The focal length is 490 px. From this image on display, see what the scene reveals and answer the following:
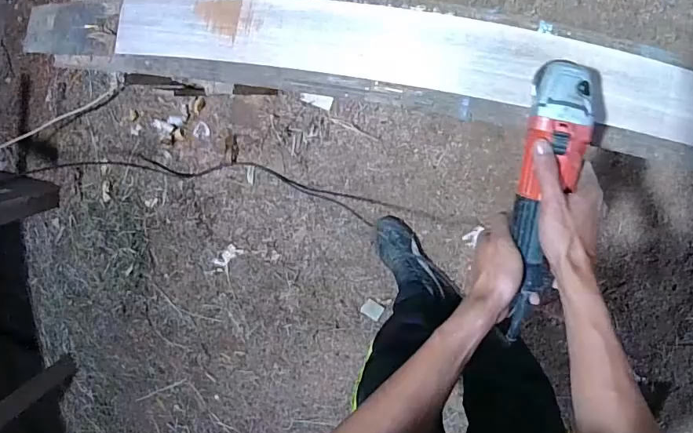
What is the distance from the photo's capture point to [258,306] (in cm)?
131.8

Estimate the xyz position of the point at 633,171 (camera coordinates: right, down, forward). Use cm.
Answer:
(65.9, -10.9, 98.2)

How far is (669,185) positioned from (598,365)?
2.680ft

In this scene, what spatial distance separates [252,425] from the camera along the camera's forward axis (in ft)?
4.600

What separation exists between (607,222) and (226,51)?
92.6 cm

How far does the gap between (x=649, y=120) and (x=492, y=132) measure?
581 mm

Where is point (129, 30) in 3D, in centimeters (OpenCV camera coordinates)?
(-36.7, -28.5, 68.6)

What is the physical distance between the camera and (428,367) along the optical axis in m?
0.427

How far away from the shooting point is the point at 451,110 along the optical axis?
0.591m

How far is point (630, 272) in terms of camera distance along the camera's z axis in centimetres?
102.3

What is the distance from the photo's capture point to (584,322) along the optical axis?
397mm

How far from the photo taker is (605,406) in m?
0.356

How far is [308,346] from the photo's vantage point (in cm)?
129.9

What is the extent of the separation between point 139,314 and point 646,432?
1.440 m

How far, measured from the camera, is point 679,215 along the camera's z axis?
0.968m

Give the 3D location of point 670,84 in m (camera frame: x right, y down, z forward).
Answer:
(0.371, -0.161, 0.461)

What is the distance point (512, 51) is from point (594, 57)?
9.8 centimetres
